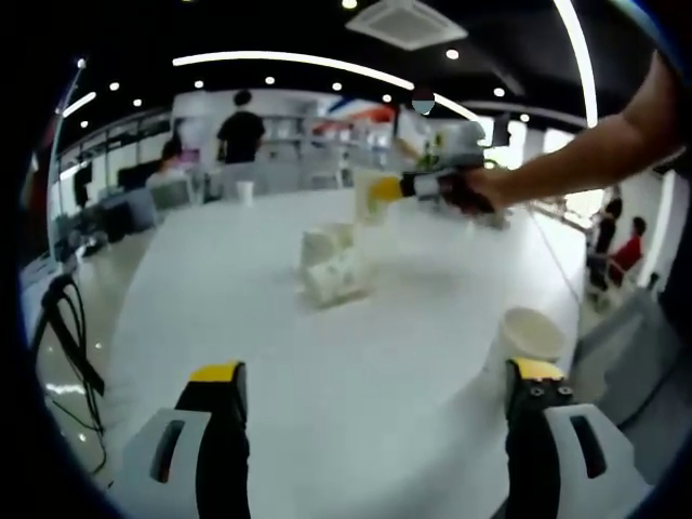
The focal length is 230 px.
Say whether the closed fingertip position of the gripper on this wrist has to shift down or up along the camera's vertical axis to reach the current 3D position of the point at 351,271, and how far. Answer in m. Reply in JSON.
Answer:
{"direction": "up", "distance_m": 0.042}

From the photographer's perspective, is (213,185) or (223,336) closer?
(223,336)

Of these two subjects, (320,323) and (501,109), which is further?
(501,109)

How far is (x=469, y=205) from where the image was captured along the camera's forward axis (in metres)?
0.344

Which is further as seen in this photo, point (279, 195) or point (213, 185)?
point (213, 185)

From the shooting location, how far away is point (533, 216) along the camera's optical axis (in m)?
1.361

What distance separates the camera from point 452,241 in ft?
2.041

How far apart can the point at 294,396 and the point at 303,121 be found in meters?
5.482

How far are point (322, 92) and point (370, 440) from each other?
5.879m

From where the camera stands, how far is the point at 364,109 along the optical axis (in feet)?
16.092

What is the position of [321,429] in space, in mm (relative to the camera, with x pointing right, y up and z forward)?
(-43, -146, 165)

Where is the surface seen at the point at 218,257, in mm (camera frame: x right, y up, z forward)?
(-322, 17, 416)

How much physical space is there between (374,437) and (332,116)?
19.106 ft

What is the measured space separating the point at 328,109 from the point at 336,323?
18.601ft

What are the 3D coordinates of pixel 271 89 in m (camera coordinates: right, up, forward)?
(-2.091, 3.766, 3.506)

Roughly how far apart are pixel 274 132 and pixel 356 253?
16.653ft

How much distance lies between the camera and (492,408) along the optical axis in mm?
187

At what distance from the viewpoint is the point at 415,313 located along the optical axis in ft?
1.086

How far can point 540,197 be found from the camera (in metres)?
0.281

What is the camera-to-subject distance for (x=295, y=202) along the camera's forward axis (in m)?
0.865

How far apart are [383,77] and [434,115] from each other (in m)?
2.685

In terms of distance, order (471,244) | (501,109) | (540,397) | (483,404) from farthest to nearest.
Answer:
1. (501,109)
2. (471,244)
3. (483,404)
4. (540,397)

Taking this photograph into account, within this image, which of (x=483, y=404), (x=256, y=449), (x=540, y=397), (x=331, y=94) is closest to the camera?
(x=540, y=397)

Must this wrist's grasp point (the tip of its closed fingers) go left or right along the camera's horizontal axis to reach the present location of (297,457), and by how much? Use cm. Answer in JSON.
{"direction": "left", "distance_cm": 5.8}

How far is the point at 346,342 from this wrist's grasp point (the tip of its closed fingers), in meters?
0.153

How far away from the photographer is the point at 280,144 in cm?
422.3

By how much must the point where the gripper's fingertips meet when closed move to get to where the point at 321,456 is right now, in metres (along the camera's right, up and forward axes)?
(-0.038, -0.109, 0.016)
